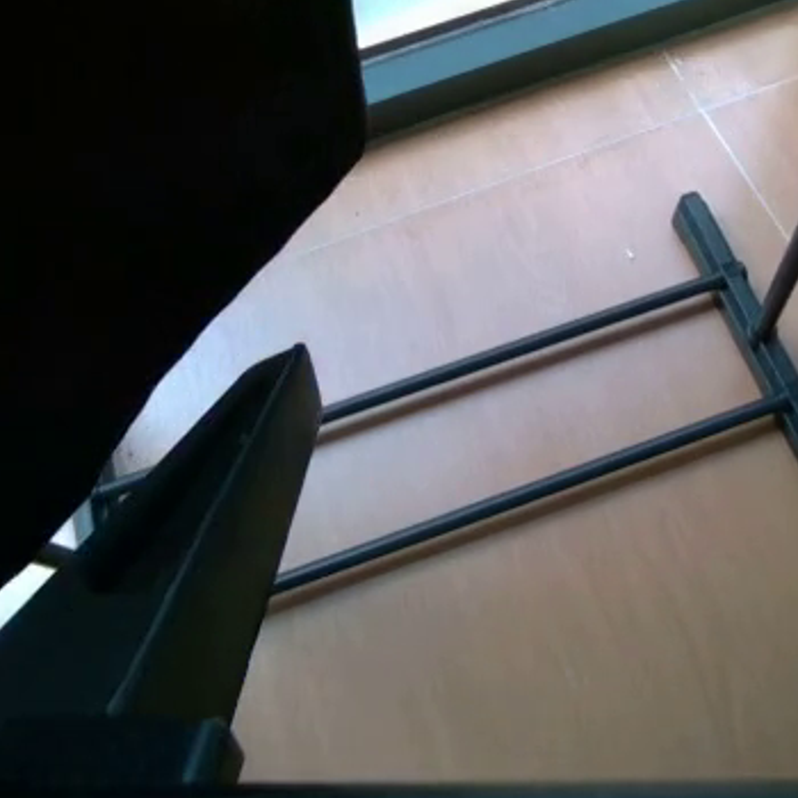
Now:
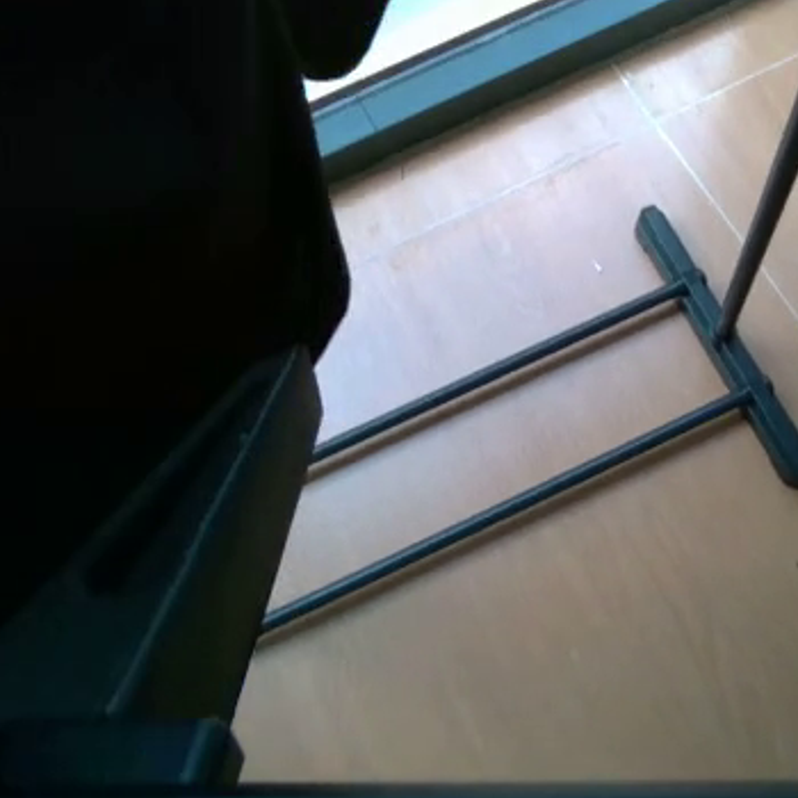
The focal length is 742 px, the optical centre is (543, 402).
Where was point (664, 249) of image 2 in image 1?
[703, 239]
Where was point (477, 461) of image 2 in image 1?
[478, 447]
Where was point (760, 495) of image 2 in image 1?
[790, 513]
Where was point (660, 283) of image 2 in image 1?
[695, 275]
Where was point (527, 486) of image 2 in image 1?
[531, 479]
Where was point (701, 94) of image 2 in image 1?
[754, 86]
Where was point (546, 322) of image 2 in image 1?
[568, 306]
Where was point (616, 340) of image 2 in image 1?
[643, 331]
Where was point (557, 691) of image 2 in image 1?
[542, 712]
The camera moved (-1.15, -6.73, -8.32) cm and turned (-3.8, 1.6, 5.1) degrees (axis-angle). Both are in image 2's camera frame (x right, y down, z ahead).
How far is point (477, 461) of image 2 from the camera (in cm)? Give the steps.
Match in image 1: (478, 447)
Lens distortion: small
Corrected for the turn = (478, 447) rotated by (3.8, -1.6, -5.1) degrees = (459, 404)
Parallax in y = 404 - 461 = -57 px
Pixels from centre = 404 - 402 = 2 px
Depth = (focal length * move down - pixels from centre * move ahead) / parallax = (742 * (-6.73) - 2 * (-8.32)) / (-57) = (-4993.66 - (-16.64)) / (-57) = -4977.02 / (-57) = 87.3 cm
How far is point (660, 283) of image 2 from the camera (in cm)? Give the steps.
Match in image 1: (695, 275)
Lens distortion: small
Corrected for the turn = (695, 275) rotated by (3.8, -1.6, -5.1) degrees = (661, 212)
Parallax in y = 212 - 283 = -71 px
Pixels from centre = 212 - 402 = -190 px
Depth = (focal length * move down - pixels from centre * move ahead) / parallax = (742 * (-6.73) - (-190) * (-8.32)) / (-71) = (-4993.66 - 1580.8) / (-71) = -6574.46 / (-71) = 92.6 cm
